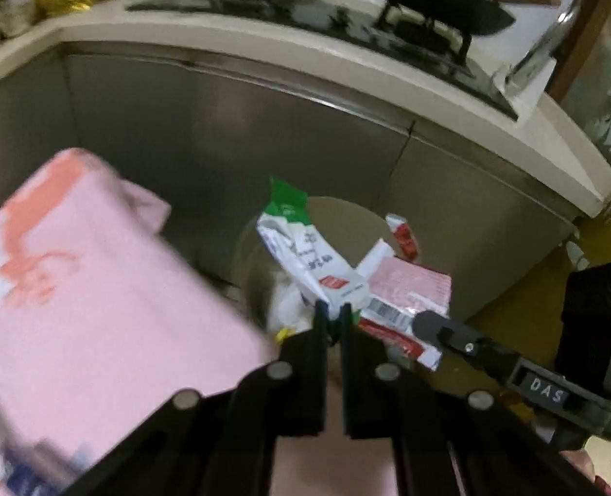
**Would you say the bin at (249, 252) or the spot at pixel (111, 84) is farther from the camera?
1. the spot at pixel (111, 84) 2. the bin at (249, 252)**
1

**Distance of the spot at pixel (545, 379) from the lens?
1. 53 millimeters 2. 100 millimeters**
2

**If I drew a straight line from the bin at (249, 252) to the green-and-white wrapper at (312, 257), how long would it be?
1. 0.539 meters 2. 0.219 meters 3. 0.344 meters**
2

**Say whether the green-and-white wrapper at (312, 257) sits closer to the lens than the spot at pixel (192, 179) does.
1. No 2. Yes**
2

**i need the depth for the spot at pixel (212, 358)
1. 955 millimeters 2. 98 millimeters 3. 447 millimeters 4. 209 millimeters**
4

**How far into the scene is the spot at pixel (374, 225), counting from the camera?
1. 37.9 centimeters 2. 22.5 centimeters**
1

